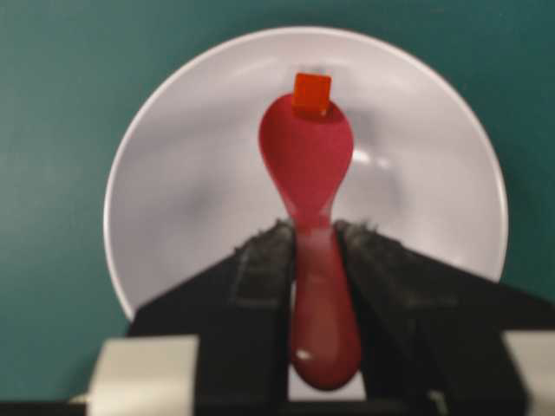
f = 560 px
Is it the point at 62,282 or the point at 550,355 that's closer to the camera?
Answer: point at 550,355
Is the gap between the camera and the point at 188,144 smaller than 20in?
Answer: yes
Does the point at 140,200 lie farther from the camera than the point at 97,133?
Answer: no
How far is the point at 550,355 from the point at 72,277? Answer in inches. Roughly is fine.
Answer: 10
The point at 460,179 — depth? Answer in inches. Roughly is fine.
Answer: 9
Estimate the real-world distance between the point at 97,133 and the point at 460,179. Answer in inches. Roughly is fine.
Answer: 7
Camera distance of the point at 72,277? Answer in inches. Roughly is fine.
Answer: 11
